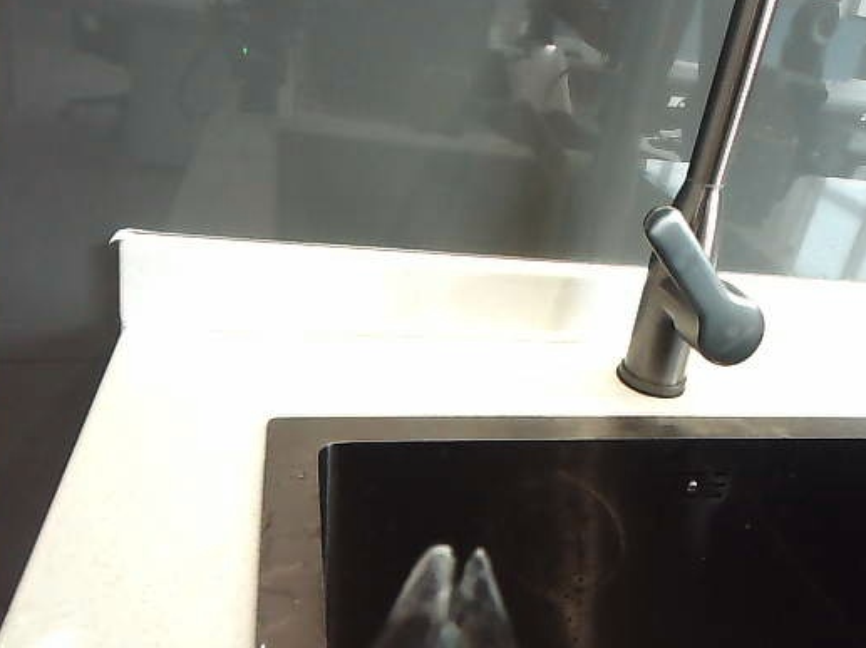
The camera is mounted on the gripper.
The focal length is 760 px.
How far is it, along the gripper's heading, from the fingertips to the faucet?
(A) 0.171 metres
(B) 0.305 metres
(C) 0.096 metres
(D) 0.545 metres
(B) 0.305 metres
Tell me the sideways offset of the faucet relative to the end effector.
(A) right 0.096 metres
(B) left 0.096 metres
(A) right 0.096 metres
